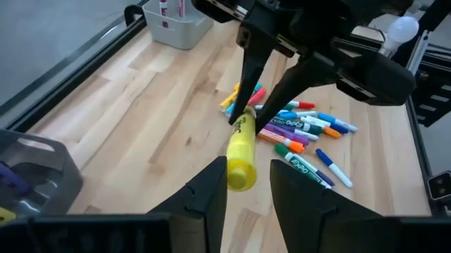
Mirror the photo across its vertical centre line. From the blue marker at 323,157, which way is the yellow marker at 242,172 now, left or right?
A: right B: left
A
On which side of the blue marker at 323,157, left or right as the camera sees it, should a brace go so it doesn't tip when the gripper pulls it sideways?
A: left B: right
A
